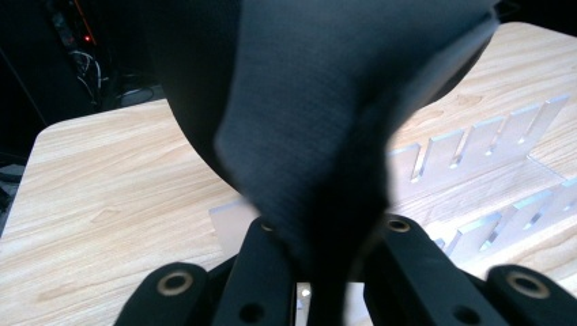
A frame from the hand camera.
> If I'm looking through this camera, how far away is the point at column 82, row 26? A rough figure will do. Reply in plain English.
The depth is 1.55 meters.
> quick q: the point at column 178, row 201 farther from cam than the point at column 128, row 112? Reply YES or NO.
NO
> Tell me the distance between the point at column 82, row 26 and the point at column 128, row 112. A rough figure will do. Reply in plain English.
Roughly 1.64 meters in a straight line.
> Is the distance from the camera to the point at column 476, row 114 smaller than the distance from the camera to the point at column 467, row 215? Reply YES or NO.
NO
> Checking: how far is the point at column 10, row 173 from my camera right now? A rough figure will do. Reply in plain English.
Around 1.14 meters.
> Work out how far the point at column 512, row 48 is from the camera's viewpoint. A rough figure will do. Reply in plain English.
Roughly 0.47 meters.
